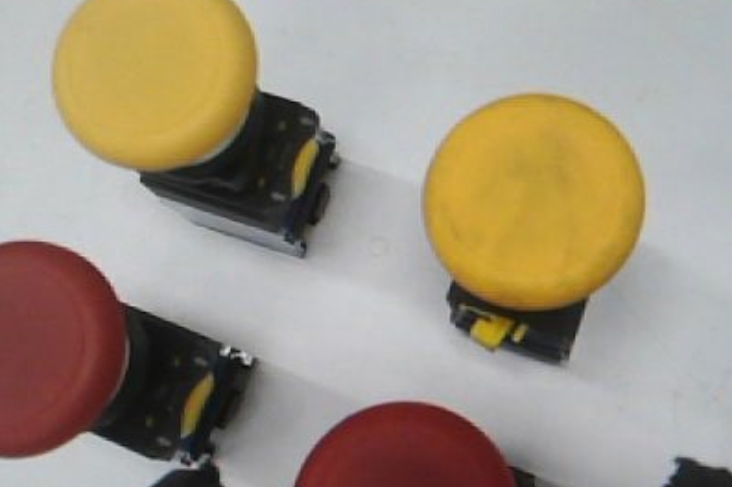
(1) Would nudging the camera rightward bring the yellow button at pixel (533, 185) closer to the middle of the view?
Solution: Yes
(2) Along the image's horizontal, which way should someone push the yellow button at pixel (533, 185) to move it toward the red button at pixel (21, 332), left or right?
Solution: Left
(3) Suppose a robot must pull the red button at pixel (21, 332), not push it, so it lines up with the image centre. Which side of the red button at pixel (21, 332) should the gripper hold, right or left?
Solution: Right
